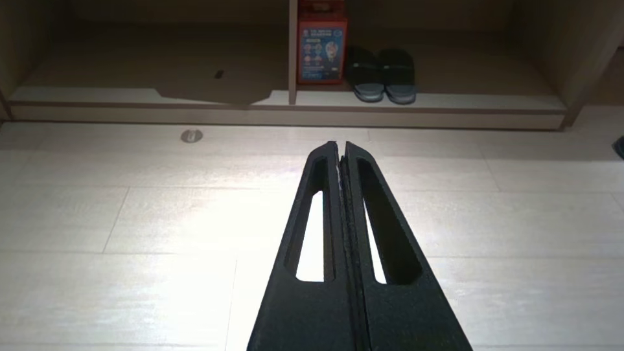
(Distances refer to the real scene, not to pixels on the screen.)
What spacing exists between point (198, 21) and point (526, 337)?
1.368 m

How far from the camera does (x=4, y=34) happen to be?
3.666ft

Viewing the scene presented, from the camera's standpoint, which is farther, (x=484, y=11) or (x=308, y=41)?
(x=484, y=11)

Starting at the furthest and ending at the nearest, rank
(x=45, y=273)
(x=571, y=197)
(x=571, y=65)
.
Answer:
(x=571, y=65), (x=571, y=197), (x=45, y=273)

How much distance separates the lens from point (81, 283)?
82.4 cm

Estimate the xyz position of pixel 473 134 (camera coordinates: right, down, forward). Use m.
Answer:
(0.469, -0.121, 1.234)

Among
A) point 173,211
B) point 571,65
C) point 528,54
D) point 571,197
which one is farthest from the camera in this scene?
point 528,54

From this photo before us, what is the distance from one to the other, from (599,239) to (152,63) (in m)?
1.295

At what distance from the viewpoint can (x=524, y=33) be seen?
1435mm

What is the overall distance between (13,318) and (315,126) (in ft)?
2.741

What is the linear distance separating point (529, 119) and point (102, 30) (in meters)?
1.408

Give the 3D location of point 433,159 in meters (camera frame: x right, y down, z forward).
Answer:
(0.329, -0.044, 1.146)

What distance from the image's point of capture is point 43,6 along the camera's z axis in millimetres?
1280

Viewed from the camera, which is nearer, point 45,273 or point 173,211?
point 45,273

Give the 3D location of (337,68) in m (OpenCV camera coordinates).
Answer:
(0.074, -0.309, 1.215)

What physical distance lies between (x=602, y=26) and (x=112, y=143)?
4.330 ft

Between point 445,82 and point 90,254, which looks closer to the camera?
point 90,254

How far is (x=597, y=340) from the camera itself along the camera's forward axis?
79.2cm

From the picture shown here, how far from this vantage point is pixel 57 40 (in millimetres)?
1360

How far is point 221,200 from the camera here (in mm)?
1004

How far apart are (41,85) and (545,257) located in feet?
4.567

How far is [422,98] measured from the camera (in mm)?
1225

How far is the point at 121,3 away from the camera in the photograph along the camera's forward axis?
4.749 ft
